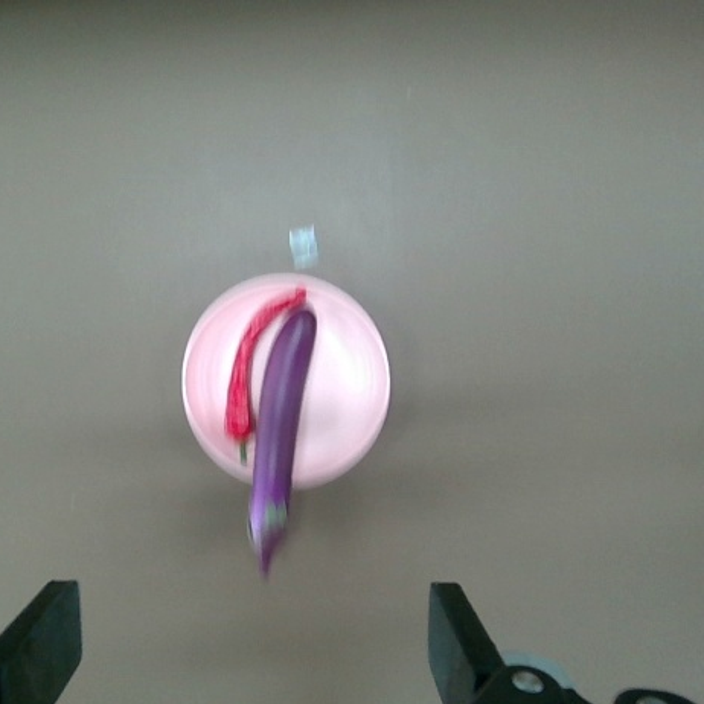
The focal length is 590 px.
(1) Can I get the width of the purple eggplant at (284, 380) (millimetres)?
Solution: 36 millimetres
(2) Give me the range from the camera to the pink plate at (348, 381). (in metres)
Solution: 0.58 metres
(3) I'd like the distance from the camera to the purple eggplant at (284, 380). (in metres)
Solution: 0.56 metres
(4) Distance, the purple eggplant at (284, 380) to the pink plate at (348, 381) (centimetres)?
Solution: 7 centimetres
